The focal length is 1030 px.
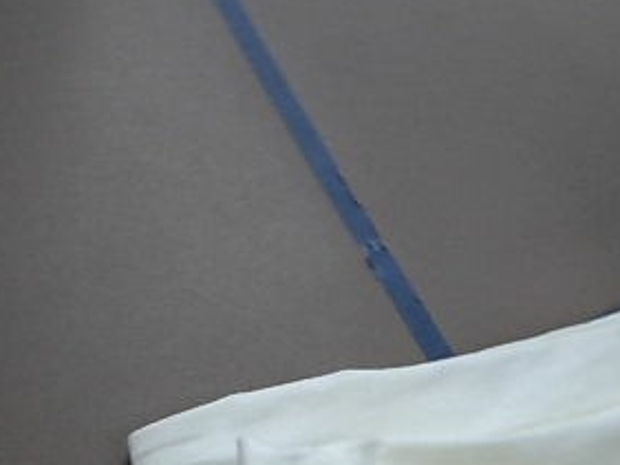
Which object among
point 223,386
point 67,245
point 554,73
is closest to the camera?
point 223,386

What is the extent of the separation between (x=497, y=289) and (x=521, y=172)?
0.217 ft

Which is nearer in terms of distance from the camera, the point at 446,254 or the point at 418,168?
the point at 446,254

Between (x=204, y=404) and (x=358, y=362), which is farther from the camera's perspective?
(x=358, y=362)

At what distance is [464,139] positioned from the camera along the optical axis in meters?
0.42

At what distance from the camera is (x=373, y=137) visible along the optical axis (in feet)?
1.34

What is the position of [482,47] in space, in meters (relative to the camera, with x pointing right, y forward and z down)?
(0.077, 0.459, -0.083)

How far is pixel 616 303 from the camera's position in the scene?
0.37 meters

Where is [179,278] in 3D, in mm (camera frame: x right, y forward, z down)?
(-43, 346, 16)

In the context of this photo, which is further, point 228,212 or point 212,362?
point 228,212

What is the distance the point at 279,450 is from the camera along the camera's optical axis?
0.30 m

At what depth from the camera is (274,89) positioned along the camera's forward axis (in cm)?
41.4

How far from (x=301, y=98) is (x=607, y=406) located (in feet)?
0.56

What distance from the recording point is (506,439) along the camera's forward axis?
0.33 meters

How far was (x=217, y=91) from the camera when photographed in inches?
16.02

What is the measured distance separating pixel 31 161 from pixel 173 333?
8.5 cm

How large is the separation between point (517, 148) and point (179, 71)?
0.14 metres

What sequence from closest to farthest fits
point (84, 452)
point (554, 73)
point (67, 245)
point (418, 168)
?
point (84, 452) → point (67, 245) → point (418, 168) → point (554, 73)

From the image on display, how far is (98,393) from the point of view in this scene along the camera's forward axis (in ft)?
1.02

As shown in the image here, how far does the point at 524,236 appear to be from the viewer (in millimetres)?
388

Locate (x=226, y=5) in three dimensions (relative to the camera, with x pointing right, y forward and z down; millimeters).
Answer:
(-35, 440, -96)

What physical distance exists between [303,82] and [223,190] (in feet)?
0.23

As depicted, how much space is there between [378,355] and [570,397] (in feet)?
0.22
